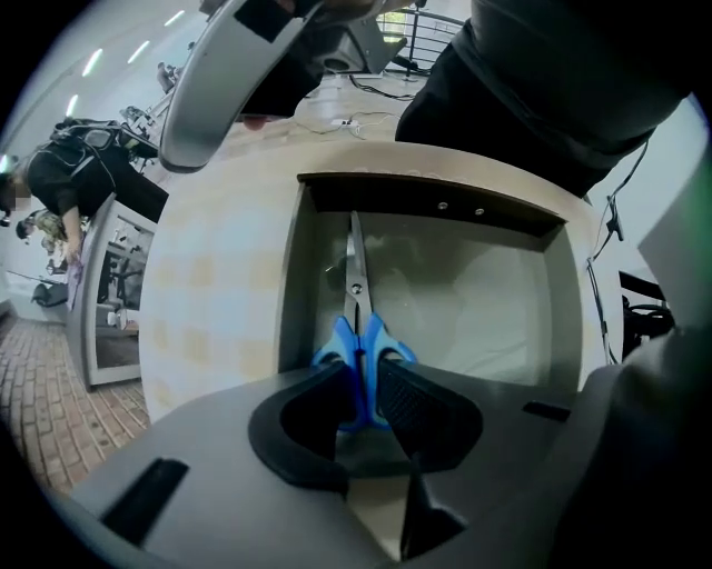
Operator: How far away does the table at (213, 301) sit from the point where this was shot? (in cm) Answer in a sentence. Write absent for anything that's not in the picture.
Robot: It's roughly 12.2 cm from the lens.
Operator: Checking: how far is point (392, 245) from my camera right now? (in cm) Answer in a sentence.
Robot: It's 12.6 cm away.
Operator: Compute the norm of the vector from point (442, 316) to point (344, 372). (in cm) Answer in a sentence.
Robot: My estimate is 7.6 cm.
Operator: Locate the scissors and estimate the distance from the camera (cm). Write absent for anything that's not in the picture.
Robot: (356, 290), 12.4 cm
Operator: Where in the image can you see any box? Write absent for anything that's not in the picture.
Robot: (446, 183)
